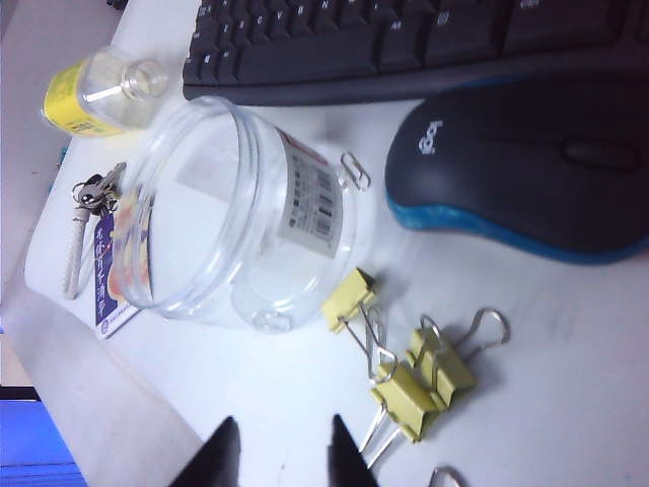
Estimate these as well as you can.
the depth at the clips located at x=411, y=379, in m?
The camera is 0.167 metres from the clips located at x=411, y=379.
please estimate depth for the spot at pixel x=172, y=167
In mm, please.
238 millimetres from the camera.
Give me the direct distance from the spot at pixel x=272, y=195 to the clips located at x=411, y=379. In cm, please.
~8.7 centimetres
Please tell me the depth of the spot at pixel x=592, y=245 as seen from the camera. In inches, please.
I'd estimate 5.1 inches.
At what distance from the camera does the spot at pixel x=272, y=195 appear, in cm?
Close to 18.1 centimetres.
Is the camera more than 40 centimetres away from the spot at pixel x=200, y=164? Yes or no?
no
